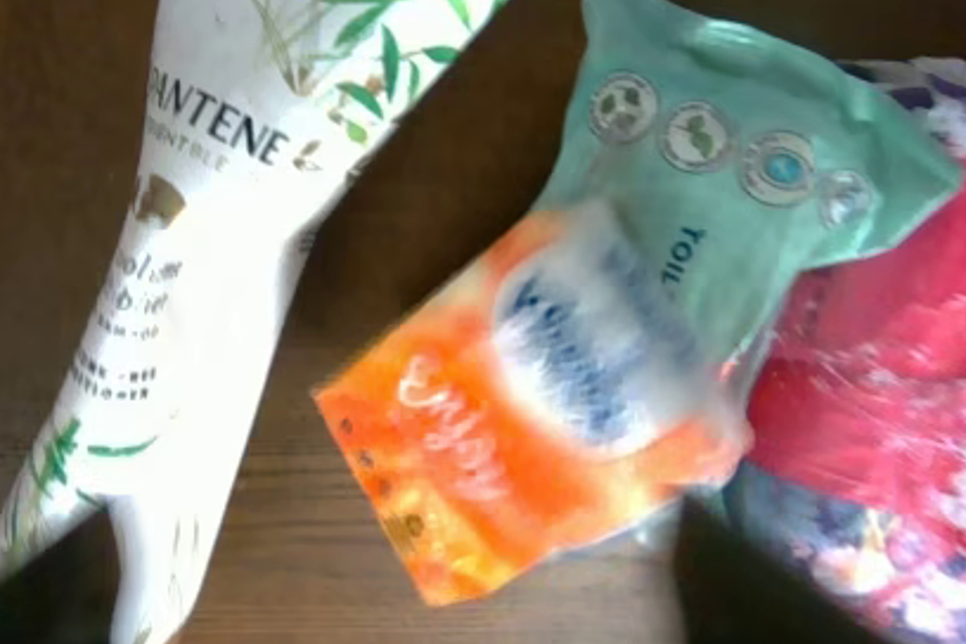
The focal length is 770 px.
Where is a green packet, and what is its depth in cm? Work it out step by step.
Pixel: (761, 164)
Edge pixels: (588, 42), (839, 262)
Size in the image = sqrt((839 - 588)^2 + (262 - 42)^2) = 334 px
Physical size: about 6.4 cm
Depth = focal length * physical size / size in the image = 770 * 6.4 / 334 = 14.8 cm
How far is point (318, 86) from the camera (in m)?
0.126
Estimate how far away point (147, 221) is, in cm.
12.9
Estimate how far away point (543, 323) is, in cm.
14.6
